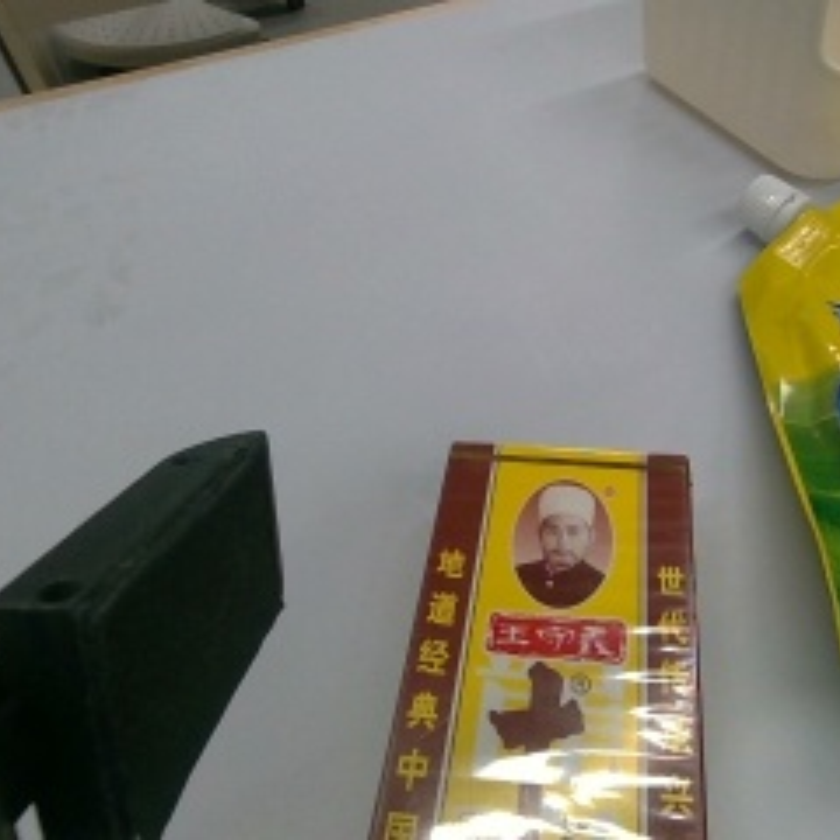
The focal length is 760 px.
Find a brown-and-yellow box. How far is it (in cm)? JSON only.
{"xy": [547, 705], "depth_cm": 14.4}
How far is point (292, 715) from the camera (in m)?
0.17
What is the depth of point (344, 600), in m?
0.19
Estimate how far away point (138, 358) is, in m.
0.24
